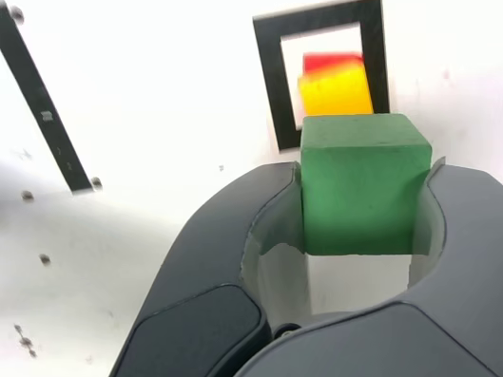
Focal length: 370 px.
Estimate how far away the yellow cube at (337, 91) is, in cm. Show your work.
Real size ~ 3.9 cm
Edge pixels: (301, 99), (367, 86)
Size in pixels = sqrt((367 - 301)**2 + (99 - 86)**2) = 67 px
Distance from the camera = focal length * real size / size in pixels = 370 * 3.9 / 67 = 21.5 cm
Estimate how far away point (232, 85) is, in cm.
29.5
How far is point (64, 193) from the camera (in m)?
0.33
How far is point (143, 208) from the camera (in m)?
0.34
